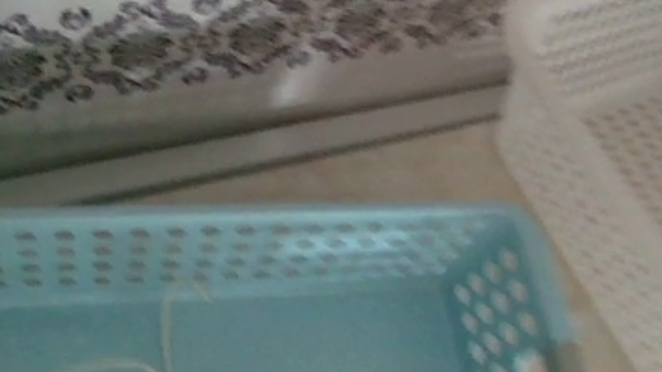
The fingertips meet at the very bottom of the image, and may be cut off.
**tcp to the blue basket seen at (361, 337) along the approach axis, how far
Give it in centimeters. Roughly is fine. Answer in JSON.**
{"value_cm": 21}

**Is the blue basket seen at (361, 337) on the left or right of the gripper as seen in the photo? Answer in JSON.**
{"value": "right"}

